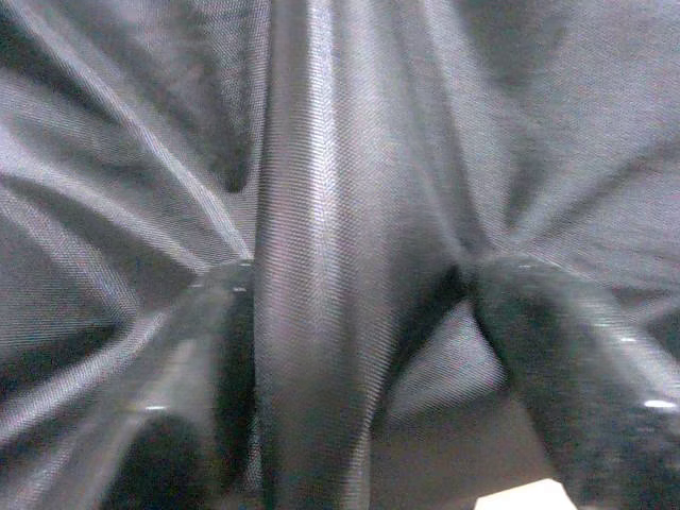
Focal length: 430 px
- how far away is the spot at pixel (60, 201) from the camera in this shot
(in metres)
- approx. 0.103 m
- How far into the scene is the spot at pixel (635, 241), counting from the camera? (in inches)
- approx. 4.0 in
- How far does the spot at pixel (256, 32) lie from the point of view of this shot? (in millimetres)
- approx. 102 mm
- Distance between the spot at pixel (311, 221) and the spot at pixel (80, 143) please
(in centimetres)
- approx. 7.4 cm
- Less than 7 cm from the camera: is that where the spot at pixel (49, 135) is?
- no
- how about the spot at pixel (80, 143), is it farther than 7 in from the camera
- no
